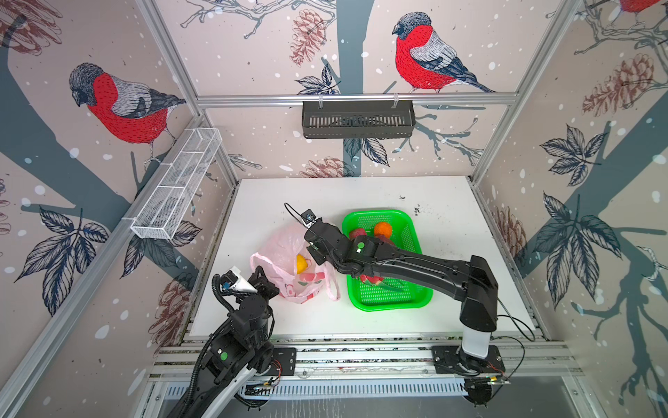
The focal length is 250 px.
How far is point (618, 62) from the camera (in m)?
0.604
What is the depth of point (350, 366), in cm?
74.0
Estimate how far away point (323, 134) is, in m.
0.946
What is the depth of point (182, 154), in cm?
84.3
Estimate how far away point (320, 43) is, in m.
0.852
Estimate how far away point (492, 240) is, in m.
1.029
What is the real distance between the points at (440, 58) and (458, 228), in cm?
65.5
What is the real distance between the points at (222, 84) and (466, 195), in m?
1.151
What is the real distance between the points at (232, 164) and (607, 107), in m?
1.332
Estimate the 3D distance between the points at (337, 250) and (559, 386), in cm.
76.7
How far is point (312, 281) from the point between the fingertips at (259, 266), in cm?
17.7
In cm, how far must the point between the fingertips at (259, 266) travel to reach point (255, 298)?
19.2
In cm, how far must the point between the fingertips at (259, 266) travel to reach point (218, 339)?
22.5
